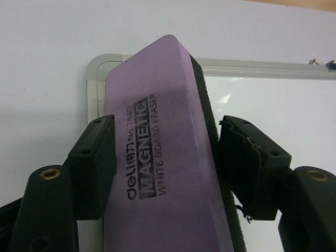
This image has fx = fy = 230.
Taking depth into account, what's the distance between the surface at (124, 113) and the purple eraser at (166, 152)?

Approximately 3.4 cm

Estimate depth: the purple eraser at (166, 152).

Approximately 8.9 cm

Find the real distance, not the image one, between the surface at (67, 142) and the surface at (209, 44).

Approximately 15.7 cm

